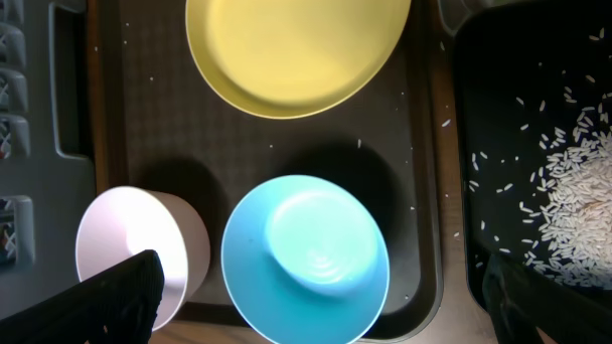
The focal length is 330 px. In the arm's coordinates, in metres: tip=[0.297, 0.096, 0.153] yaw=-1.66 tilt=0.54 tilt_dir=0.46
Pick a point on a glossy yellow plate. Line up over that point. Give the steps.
Glossy yellow plate: at (292, 40)
Where the gripper would land: (375, 220)
Error right in the image ≈ -0.073 m
Error up in the image ≈ 0.137 m
Image right, in the arm's axes = (cos(yaw), sin(yaw)) = (cos(-1.66), sin(-1.66)) = (-0.089, -0.996)
Image up, in the arm's axes = (-sin(yaw), cos(yaw)) = (0.996, -0.089)
Move = error right * image right + error up * image up = -0.073 * (-0.089, -0.996) + 0.137 * (0.996, -0.089) = (0.143, 0.061) m
Target = tip + move = (0.297, 0.096) + (0.143, 0.061) = (0.440, 0.157) m
Length of the move = sqrt(0.143^2 + 0.061^2) = 0.155 m
Lined up before the move (within 0.02 m)? 0.155 >= 0.02, so no
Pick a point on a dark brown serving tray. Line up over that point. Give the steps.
Dark brown serving tray: at (191, 149)
Where the gripper would land: (375, 220)
Error right in the image ≈ -0.173 m
Error up in the image ≈ 0.050 m
Image right, in the arm's axes = (cos(yaw), sin(yaw)) = (cos(-1.66), sin(-1.66)) = (-0.089, -0.996)
Image up, in the arm's axes = (-sin(yaw), cos(yaw)) = (0.996, -0.089)
Move = error right * image right + error up * image up = -0.173 * (-0.089, -0.996) + 0.050 * (0.996, -0.089) = (0.065, 0.168) m
Target = tip + move = (0.297, 0.096) + (0.065, 0.168) = (0.362, 0.264) m
Length of the move = sqrt(0.065^2 + 0.168^2) = 0.180 m
Lined up before the move (within 0.02 m)? 0.180 >= 0.02, so no
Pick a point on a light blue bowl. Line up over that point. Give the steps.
Light blue bowl: at (305, 260)
Where the gripper would land: (375, 220)
Error right in the image ≈ -0.063 m
Error up in the image ≈ -0.042 m
Image right, in the arm's axes = (cos(yaw), sin(yaw)) = (cos(-1.66), sin(-1.66)) = (-0.089, -0.996)
Image up, in the arm's axes = (-sin(yaw), cos(yaw)) = (0.996, -0.089)
Move = error right * image right + error up * image up = -0.063 * (-0.089, -0.996) + (-0.042) * (0.996, -0.089) = (-0.036, 0.066) m
Target = tip + move = (0.297, 0.096) + (-0.036, 0.066) = (0.261, 0.162) m
Length of the move = sqrt((-0.036)^2 + 0.066^2) = 0.075 m
Lined up before the move (within 0.02 m)? 0.075 >= 0.02, so no
